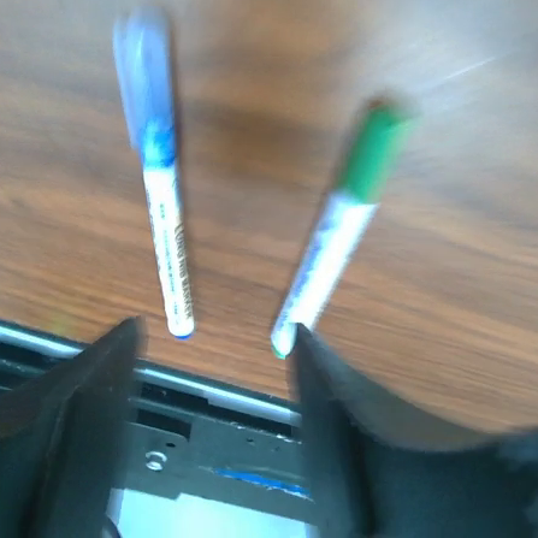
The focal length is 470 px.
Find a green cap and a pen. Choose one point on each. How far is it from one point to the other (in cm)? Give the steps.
Green cap: at (374, 149), depth ≈ 15.0 cm
Pen: at (354, 200), depth ≈ 15.9 cm
Difference in the image plane ≈ 1.6 cm
Depth difference = 15.9 - 15.0 = 0.9 cm
Total distance = sqrt(difference in the image plane^2 + depth difference^2) = sqrt(1.6^2 + 0.9^2) = 1.8 cm
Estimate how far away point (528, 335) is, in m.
0.21
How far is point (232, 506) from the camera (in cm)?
36.0
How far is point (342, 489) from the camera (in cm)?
7.4
